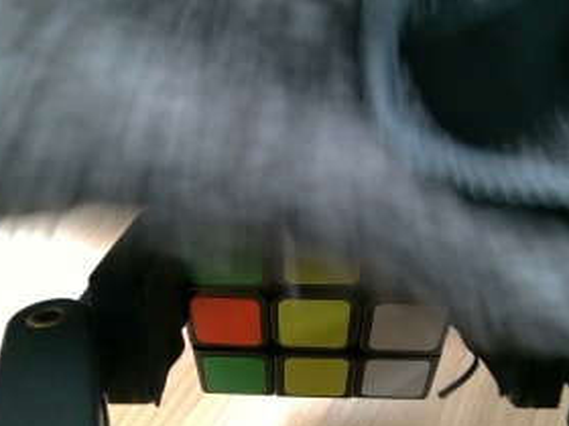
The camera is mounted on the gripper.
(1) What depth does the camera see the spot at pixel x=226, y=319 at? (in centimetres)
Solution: The depth is 9.2cm.
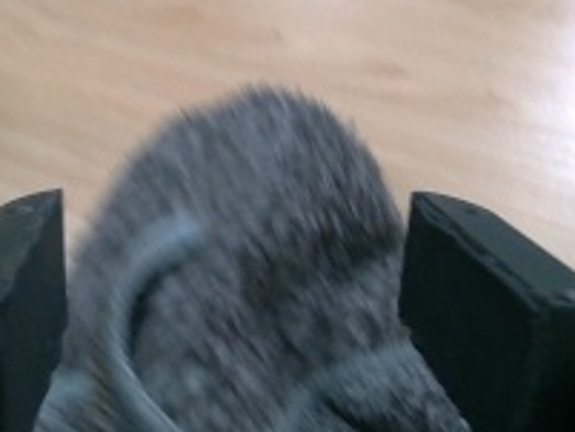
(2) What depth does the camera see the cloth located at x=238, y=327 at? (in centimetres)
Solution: The depth is 16.2cm.
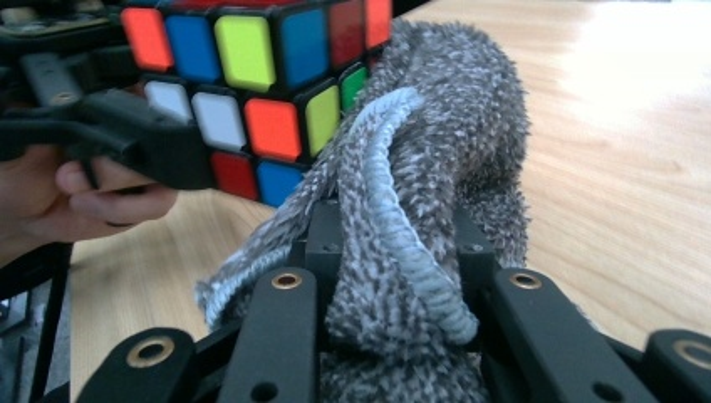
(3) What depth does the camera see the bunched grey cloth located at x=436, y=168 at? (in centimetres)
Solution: The depth is 7.9cm.
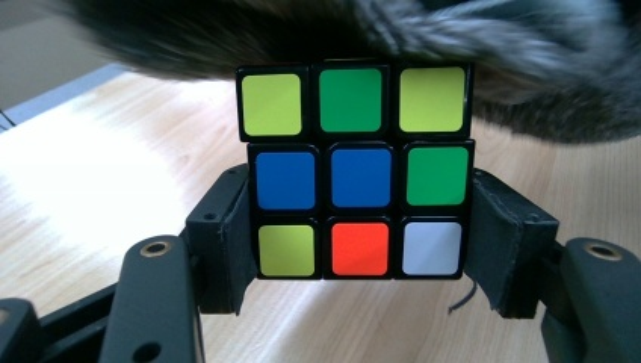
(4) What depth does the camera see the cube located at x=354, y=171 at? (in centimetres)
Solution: The depth is 8.6cm.
